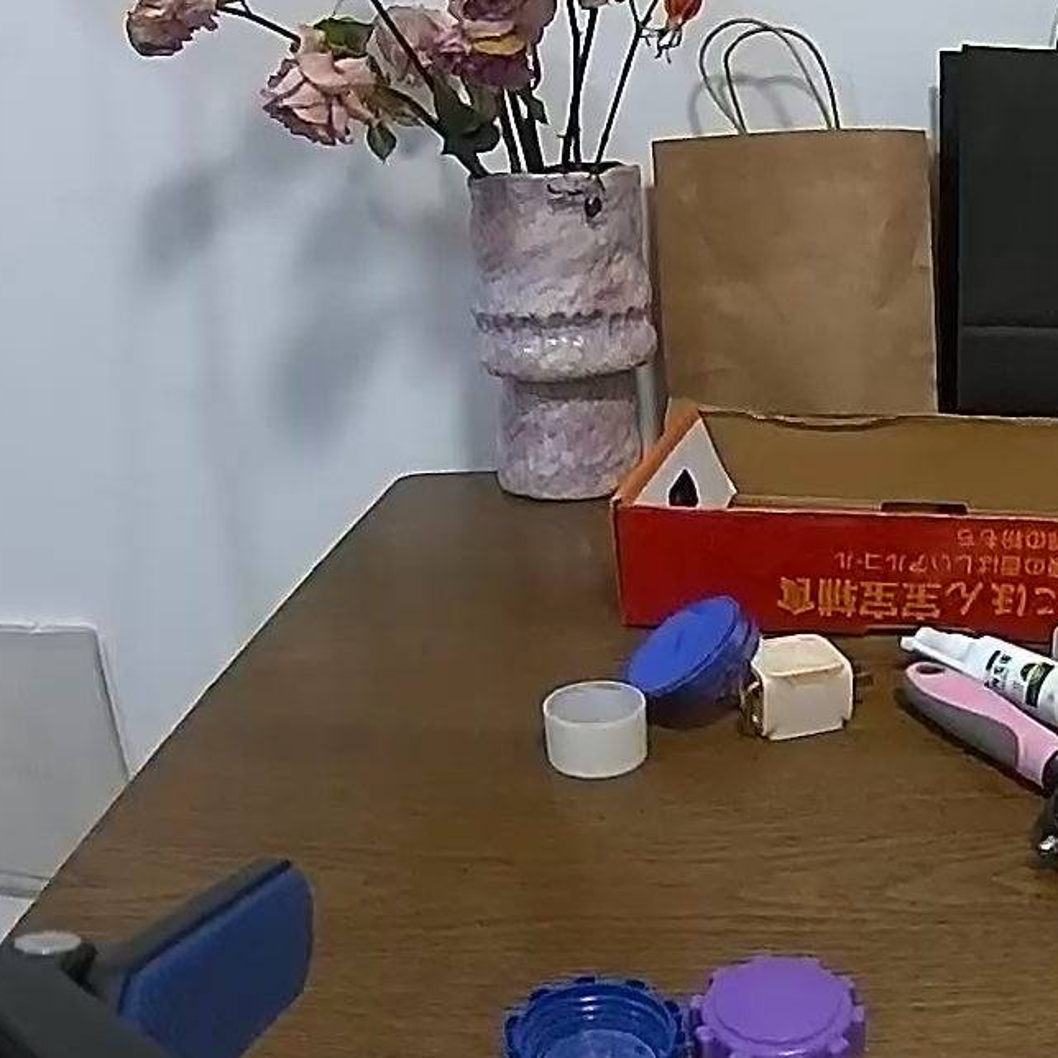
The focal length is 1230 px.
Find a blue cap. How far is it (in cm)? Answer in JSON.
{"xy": [593, 1057], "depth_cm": 32.6}
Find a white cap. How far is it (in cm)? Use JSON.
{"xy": [593, 728], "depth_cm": 50.2}
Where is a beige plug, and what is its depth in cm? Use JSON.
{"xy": [799, 687], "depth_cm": 52.9}
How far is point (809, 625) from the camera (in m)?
0.64
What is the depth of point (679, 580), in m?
0.64
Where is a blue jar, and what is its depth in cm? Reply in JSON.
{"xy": [700, 657], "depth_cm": 53.2}
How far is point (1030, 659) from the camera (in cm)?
53.9
